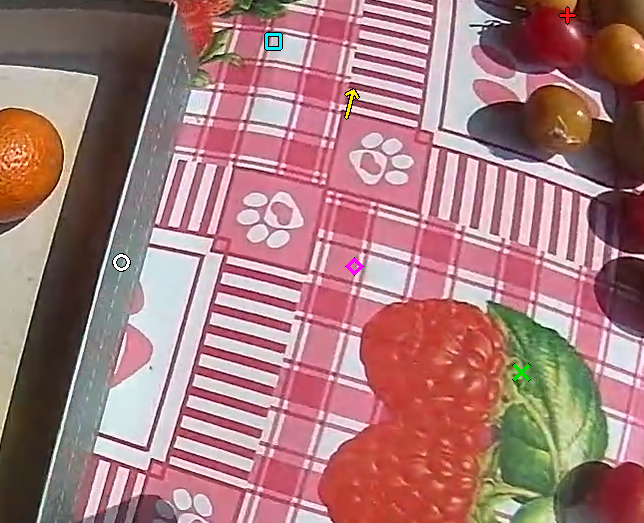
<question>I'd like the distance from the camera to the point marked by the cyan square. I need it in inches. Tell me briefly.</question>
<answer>8.3 inches, roughly.</answer>
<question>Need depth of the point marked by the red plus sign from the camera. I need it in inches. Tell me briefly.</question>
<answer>7.6 inches from the camera.</answer>
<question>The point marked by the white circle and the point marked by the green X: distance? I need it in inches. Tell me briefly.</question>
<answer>Approximately 4.9 inches.</answer>
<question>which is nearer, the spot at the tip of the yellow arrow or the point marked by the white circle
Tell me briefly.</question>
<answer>The point marked by the white circle is in front.</answer>
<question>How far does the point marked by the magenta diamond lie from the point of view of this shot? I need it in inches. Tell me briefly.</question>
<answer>About 7.4 inches from the camera.</answer>
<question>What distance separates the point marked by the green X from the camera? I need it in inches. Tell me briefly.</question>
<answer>Maybe 7.1 inches.</answer>
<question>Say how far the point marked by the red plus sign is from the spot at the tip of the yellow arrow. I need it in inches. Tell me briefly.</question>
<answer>The distance is about 3.3 inches.</answer>
